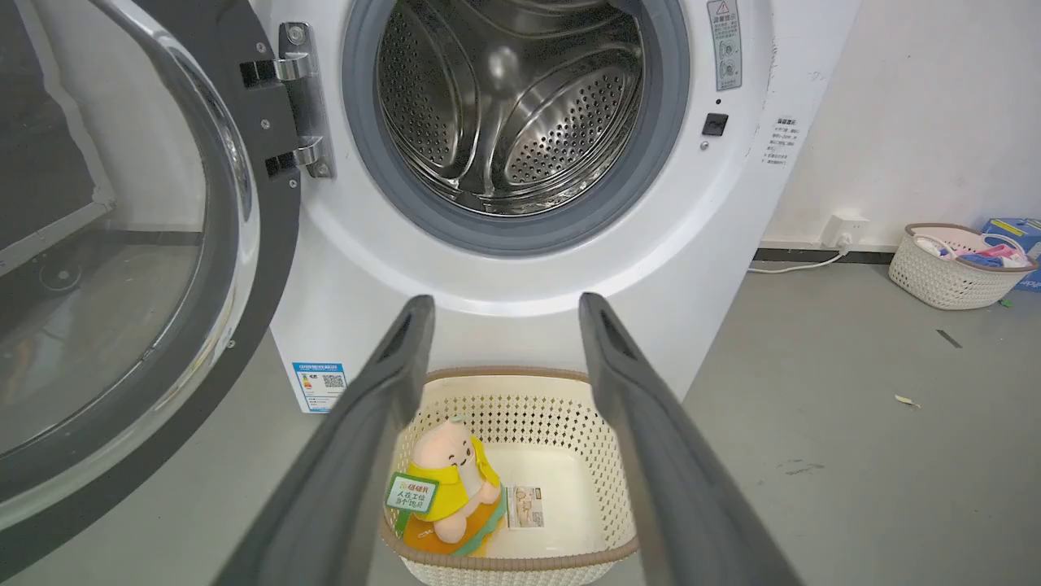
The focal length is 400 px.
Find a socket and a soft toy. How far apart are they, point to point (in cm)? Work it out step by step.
Socket: pixel (847, 222), depth ≈ 104.4 cm
Soft toy: pixel (450, 461), depth ≈ 44.2 cm
Difference in the image plane ≈ 105.1 cm
Depth difference = 104.4 − 44.2 = 60.2 cm
Total distance = √(difference in the image plane² + depth difference²) = √(105.1² + 60.2²) = 121.1 cm
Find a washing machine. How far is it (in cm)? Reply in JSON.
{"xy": [345, 155], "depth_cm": 40.8}
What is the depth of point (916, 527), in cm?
53.9
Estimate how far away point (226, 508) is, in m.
0.520
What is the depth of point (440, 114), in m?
0.453
